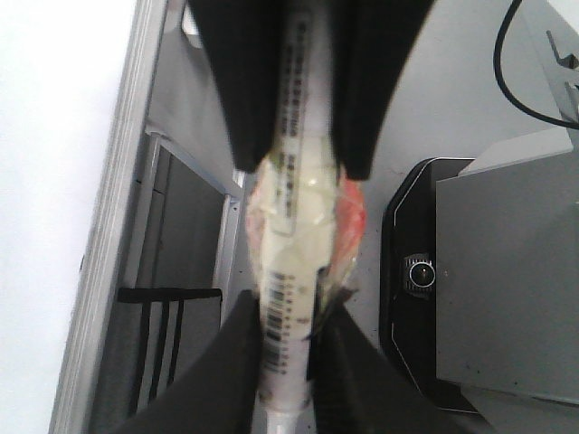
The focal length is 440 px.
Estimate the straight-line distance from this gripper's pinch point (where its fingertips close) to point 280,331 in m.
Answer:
0.03

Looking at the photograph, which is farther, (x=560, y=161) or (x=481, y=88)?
(x=481, y=88)

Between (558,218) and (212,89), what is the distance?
0.44 metres

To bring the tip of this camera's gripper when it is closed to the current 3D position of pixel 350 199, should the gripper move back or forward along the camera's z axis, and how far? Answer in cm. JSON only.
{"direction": "back", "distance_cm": 2.3}

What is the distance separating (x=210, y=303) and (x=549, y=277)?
0.42 meters

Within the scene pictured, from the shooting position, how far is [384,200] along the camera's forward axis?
108.3cm

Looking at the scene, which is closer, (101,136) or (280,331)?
(280,331)

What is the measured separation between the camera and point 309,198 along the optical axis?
84mm

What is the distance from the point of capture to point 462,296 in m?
0.74

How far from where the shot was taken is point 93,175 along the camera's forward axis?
0.855 feet

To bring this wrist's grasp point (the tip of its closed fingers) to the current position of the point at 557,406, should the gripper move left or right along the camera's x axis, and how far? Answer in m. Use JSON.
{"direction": "right", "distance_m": 0.316}

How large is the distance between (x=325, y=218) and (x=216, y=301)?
54.8 centimetres

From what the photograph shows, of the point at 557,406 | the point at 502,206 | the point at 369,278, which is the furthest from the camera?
the point at 369,278

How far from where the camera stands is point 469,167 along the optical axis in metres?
0.81

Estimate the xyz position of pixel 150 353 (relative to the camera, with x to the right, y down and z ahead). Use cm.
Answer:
(-12.4, 13.7, 40.1)

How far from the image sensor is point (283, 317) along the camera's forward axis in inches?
3.60

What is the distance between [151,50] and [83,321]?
17.0 cm

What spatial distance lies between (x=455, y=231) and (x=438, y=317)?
0.564ft

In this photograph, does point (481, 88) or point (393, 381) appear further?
point (481, 88)

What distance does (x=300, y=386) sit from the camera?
0.10m

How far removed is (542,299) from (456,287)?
0.733 ft

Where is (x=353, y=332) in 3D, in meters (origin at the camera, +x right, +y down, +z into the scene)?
(0.013, 0.027, 0.092)

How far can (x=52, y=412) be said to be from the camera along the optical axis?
238 mm

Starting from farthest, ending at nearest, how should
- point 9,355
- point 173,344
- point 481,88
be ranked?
1. point 481,88
2. point 173,344
3. point 9,355

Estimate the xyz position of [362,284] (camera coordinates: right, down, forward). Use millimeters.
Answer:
(169, 200, 1045)

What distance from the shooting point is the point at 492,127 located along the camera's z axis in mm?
1100

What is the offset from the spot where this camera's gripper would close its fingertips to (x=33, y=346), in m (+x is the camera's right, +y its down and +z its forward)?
(-0.133, 0.044, 0.117)
